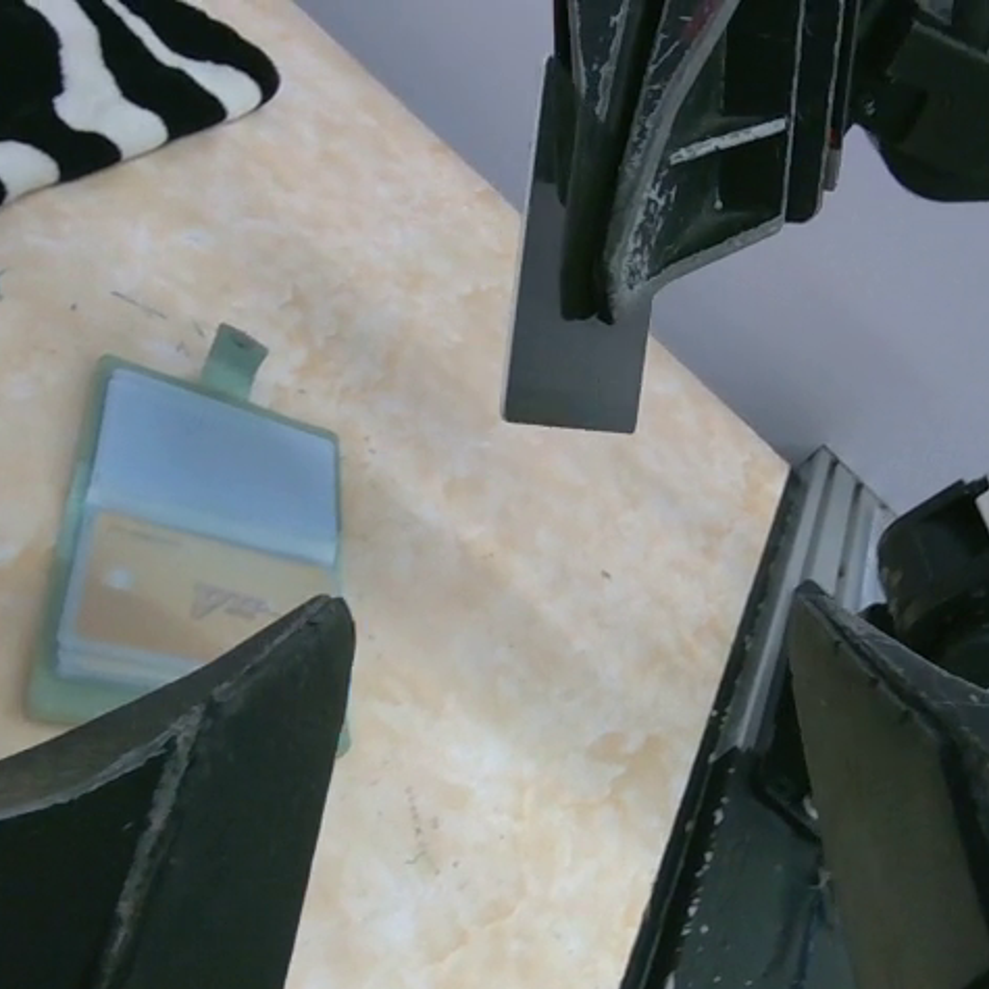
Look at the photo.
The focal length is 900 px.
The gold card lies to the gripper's left.
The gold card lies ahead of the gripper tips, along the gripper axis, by 9.3 cm.
